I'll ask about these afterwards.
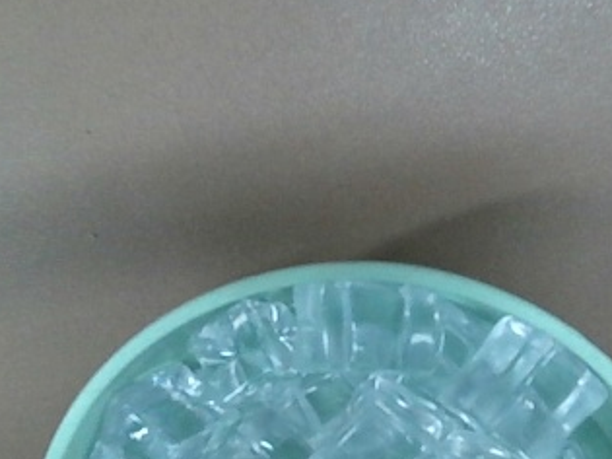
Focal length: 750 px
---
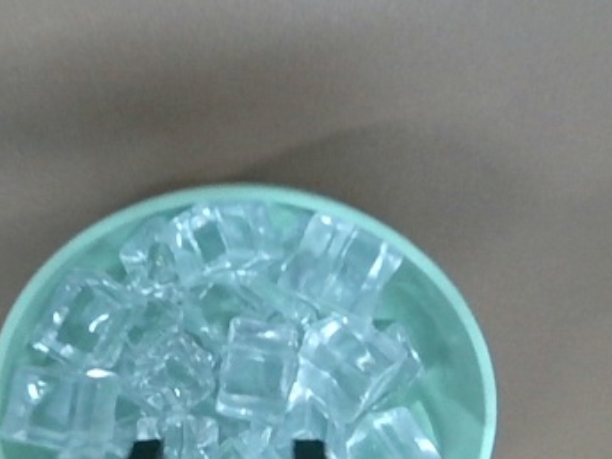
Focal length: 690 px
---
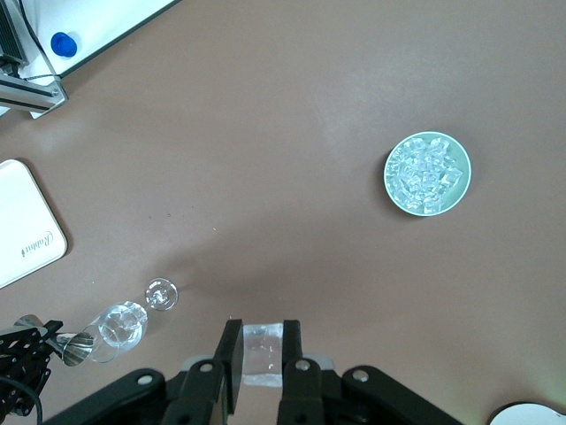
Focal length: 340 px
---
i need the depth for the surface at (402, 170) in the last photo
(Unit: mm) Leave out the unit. 569
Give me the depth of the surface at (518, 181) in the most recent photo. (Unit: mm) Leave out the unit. 575
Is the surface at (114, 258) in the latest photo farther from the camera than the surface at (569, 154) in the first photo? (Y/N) Y
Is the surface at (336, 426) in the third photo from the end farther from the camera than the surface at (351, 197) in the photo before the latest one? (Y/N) N
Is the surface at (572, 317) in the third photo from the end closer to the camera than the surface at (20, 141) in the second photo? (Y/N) Y
